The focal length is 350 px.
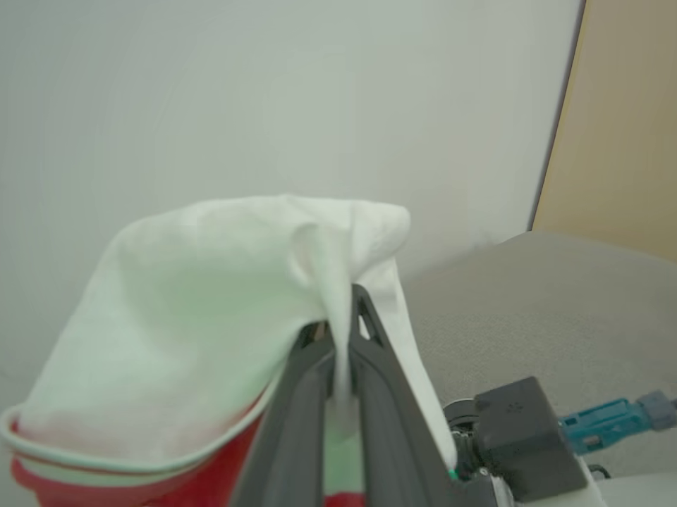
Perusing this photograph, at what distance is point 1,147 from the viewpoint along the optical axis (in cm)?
36.3

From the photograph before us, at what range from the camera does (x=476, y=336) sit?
61.3 cm

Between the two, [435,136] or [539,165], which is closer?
[435,136]

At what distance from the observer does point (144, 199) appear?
18.95 inches

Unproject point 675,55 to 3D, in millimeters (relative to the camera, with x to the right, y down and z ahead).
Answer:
(937, -553, 934)

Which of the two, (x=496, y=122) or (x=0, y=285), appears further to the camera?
(x=496, y=122)

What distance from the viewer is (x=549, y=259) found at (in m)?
0.937

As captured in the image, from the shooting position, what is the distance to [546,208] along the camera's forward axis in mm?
1421

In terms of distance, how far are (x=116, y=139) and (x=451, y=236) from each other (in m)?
0.961

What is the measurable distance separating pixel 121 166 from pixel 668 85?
1382 millimetres

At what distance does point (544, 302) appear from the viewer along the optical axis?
2.386 ft

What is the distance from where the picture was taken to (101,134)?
0.428 m

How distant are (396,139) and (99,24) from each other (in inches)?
23.74

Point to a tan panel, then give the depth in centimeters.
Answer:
(656, 141), 101.7 centimeters

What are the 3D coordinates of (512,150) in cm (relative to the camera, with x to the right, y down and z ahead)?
(64.9, -38.6, 129.9)

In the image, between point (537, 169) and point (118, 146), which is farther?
point (537, 169)

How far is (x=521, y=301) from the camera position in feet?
2.374

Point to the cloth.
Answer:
(198,317)

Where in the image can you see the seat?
(551, 303)

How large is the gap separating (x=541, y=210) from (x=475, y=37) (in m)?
0.804
